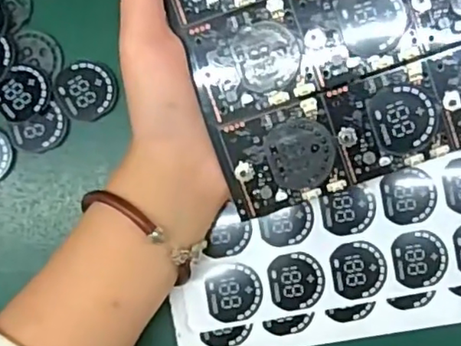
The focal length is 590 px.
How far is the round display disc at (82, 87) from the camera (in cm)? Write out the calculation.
Edges: (54, 90), (118, 90)
Actual span ~ 3.4 cm
Apparent span = 118 - 54 = 64 px
Distance = focal length * actual span / apparent span = 590 * 3.4 / 64 = 31.3 cm
